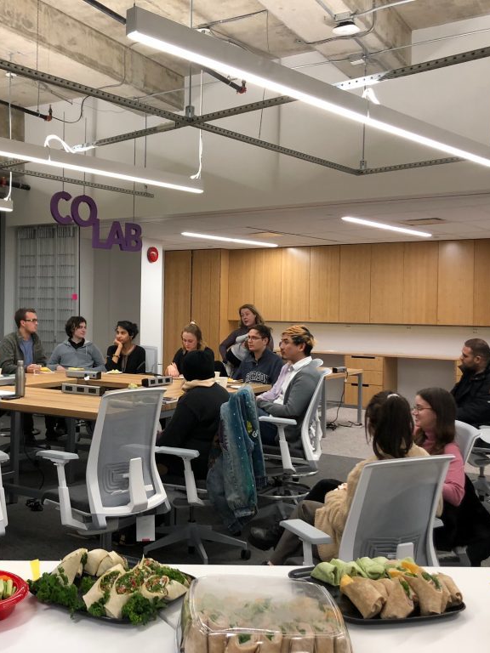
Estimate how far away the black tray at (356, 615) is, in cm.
161.5
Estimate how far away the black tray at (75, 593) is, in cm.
162.3
